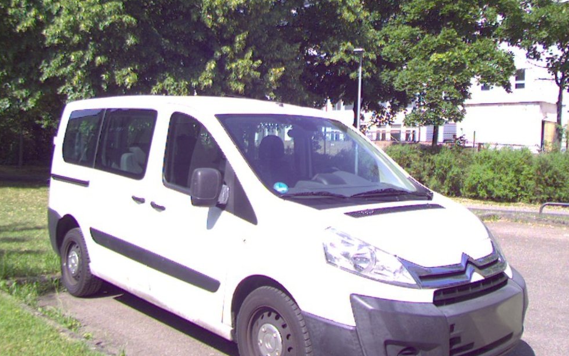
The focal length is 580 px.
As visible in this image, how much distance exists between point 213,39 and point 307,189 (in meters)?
11.1

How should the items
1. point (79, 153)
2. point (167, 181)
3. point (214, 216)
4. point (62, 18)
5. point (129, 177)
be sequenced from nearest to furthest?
point (214, 216) → point (167, 181) → point (129, 177) → point (79, 153) → point (62, 18)

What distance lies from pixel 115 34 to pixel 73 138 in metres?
6.46

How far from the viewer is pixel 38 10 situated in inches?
468

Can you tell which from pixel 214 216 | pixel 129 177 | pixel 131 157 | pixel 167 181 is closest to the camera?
pixel 214 216

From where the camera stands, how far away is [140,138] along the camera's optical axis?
15.8 ft

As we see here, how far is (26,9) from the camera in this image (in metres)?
11.8

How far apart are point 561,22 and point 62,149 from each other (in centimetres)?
1471

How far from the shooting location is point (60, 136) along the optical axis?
6202 millimetres

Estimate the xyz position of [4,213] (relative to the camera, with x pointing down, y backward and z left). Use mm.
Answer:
(625, -10718, 5230)

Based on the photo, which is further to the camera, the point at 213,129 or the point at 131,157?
the point at 131,157

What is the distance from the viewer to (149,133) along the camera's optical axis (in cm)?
478

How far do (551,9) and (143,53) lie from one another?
11818 millimetres

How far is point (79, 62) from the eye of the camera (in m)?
11.9

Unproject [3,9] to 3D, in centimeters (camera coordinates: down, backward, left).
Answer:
(-346, -1204, 599)

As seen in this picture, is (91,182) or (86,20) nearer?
(91,182)

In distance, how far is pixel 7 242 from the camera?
24.7 ft

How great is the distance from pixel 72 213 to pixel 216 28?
8.13m

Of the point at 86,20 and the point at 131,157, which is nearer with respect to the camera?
the point at 131,157

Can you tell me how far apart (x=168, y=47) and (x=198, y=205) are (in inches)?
367

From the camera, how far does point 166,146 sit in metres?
4.55

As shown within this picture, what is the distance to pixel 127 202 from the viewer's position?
489 centimetres

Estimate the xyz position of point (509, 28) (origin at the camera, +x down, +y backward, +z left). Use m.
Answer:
(-4.73, -18.98, -7.35)
